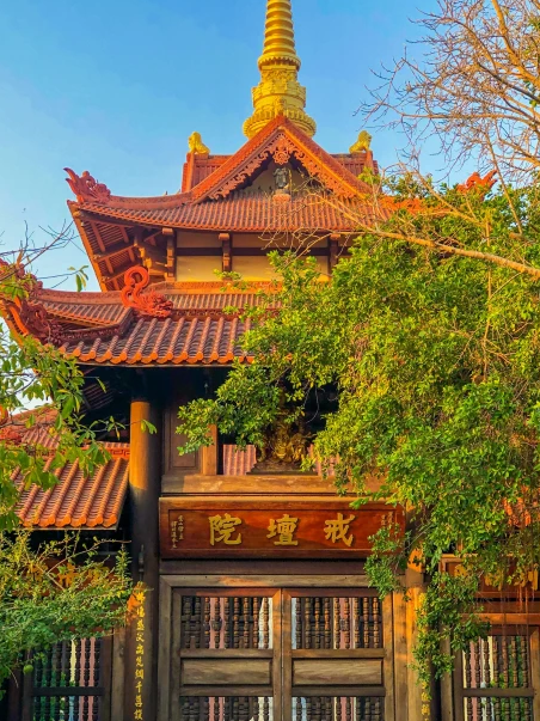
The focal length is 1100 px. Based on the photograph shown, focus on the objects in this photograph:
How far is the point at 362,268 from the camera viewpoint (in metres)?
9.01

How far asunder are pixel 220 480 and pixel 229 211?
18.3ft

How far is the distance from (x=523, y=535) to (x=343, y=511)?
2.72 metres

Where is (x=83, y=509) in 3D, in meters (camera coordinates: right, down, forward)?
(-1.80, 1.44, 10.54)

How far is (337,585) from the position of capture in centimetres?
1101

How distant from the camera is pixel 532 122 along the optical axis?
7.59 m

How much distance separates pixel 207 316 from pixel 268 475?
6.53ft

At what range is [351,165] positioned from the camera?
17916mm

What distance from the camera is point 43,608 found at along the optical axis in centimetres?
914

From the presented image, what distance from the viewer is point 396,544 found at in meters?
8.95

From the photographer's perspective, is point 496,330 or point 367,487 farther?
point 367,487

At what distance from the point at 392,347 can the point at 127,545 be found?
3.99 meters

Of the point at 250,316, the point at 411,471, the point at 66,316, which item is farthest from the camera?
the point at 66,316

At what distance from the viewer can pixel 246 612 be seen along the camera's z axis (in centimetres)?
1104

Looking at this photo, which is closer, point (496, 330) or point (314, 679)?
point (496, 330)

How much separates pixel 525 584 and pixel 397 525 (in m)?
1.58

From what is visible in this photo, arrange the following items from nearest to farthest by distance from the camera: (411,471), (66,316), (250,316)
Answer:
(411,471) < (250,316) < (66,316)

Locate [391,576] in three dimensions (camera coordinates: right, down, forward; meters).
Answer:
(1.00, 1.79, 9.02)

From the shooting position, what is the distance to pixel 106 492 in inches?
431

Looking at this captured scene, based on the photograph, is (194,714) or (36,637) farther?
(194,714)

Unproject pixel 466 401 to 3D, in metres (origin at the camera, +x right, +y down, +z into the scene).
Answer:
(1.33, 0.27, 7.40)

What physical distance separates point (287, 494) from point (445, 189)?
3744mm

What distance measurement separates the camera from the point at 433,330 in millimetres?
8446
